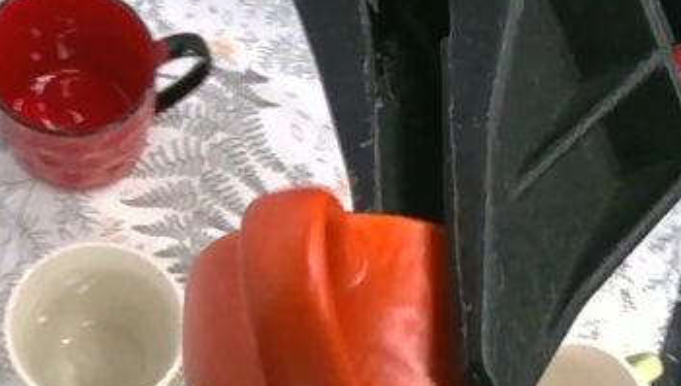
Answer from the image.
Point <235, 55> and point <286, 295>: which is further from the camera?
Point <235, 55>.
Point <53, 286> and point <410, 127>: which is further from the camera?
Point <53, 286>.
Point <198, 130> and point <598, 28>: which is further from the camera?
Point <198, 130>.
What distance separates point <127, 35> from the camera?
475 mm.
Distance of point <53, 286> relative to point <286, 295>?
313 mm.
